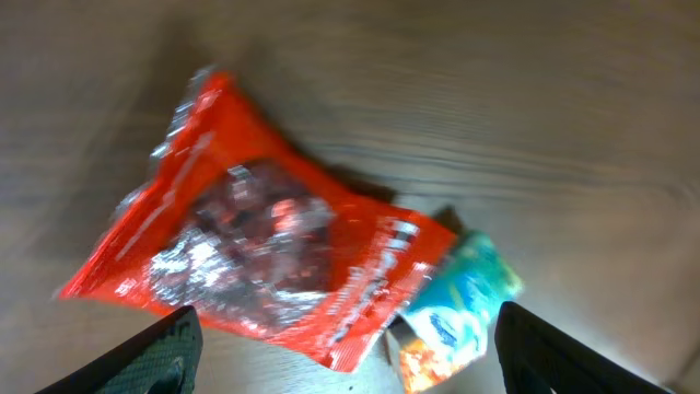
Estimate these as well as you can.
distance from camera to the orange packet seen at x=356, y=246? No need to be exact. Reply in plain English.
Looking through the camera, the orange packet seen at x=356, y=246 is about 0.18 meters away.
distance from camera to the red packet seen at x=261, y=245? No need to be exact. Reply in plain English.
Looking through the camera, the red packet seen at x=261, y=245 is about 0.16 meters away.
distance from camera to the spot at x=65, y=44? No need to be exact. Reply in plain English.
Looking through the camera, the spot at x=65, y=44 is about 0.13 meters away.
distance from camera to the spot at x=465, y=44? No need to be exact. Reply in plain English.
Looking through the camera, the spot at x=465, y=44 is about 0.19 meters away.
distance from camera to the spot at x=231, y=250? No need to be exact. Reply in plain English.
Looking through the camera, the spot at x=231, y=250 is about 0.15 meters away.
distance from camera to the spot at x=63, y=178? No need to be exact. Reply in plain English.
Looking through the camera, the spot at x=63, y=178 is about 0.14 meters away.
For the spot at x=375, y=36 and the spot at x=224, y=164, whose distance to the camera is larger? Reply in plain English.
Ranking the spot at x=375, y=36 and the spot at x=224, y=164 by depth, the farther comes out as the spot at x=375, y=36.
